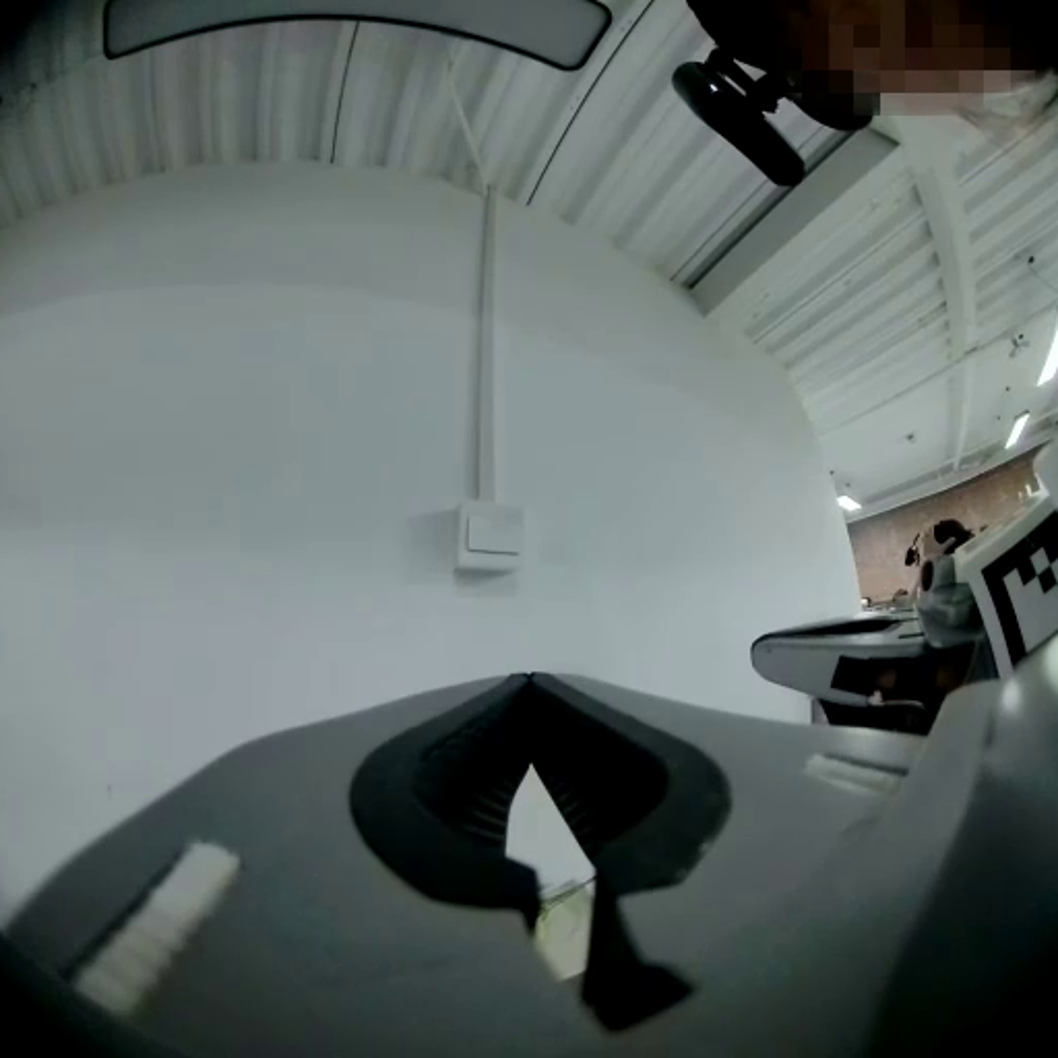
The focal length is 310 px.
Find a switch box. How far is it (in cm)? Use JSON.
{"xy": [488, 546], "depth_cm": 37.2}
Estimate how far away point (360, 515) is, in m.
0.36
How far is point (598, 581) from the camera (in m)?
0.48
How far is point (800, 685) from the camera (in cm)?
12.8
